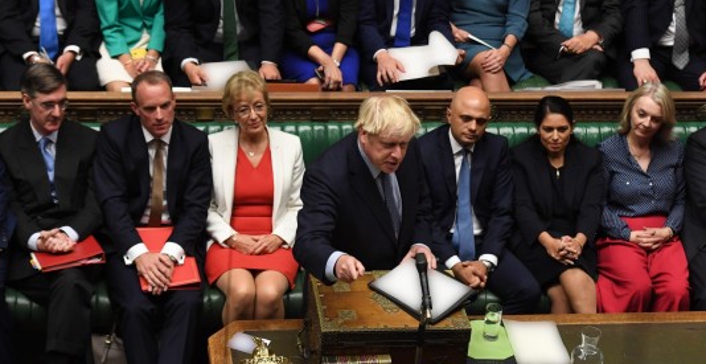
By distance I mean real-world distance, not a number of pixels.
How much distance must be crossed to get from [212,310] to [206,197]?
454mm

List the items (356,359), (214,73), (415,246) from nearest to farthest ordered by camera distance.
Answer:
(356,359)
(415,246)
(214,73)

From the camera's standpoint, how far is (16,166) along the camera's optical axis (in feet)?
14.2

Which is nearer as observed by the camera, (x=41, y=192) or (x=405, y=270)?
(x=405, y=270)

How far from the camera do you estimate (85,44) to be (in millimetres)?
5384

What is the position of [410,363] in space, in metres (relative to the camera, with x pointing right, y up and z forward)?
(0.17, -0.53, 3.28)

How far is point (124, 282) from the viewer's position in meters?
4.19

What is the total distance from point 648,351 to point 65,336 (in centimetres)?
204

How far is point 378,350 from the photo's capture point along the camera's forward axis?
3229mm

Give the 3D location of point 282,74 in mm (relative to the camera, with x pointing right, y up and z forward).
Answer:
(-349, 529, 5563)

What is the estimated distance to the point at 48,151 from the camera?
4357 mm

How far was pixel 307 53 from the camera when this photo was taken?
216 inches

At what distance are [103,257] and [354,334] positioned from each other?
1.46m

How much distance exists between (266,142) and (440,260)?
2.79ft

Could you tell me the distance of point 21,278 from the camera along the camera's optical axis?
13.8 feet

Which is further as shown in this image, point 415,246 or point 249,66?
point 249,66

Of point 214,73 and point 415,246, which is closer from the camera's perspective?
point 415,246

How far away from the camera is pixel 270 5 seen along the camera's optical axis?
542cm

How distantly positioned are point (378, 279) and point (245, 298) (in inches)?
35.0

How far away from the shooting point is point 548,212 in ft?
15.2

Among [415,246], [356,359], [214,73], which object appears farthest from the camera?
[214,73]

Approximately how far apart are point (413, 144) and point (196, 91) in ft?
3.50

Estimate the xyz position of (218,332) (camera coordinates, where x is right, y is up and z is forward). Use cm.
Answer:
(-43, -49, 362)
